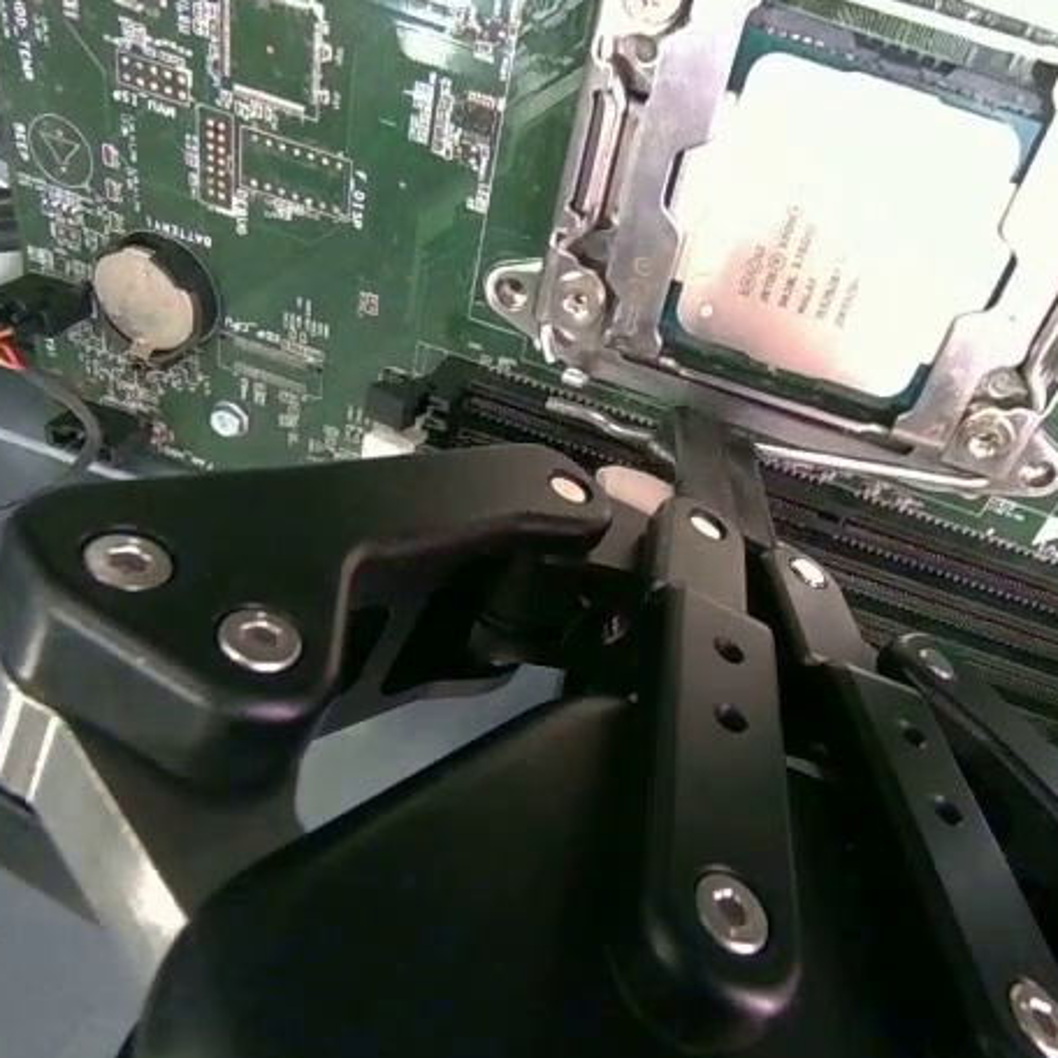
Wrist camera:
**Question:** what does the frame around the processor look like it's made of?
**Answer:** it looks like it's made of shiny silver metal.

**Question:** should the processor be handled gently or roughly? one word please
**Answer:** gently

**Question:** Set the gripper width for the cpu at pixel (859, 226): how wide is it? Reply in plain English.
**Answer:** The cpu at pixel (859, 226): about 1.9 inches.

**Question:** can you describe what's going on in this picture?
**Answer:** a black robotic hand with several jointed fingers is reaching over a green circuit board. the board has a shiny processor held in a metal frame, long black slots beside it, and a round coin battery off to the left.

**Question:** Figure out whether the green motherboard at pixel (314, 216) or the cpu at pixel (859, 226) is nearer the camera. Reply in plain English.
**Answer:** The closer one is the cpu.

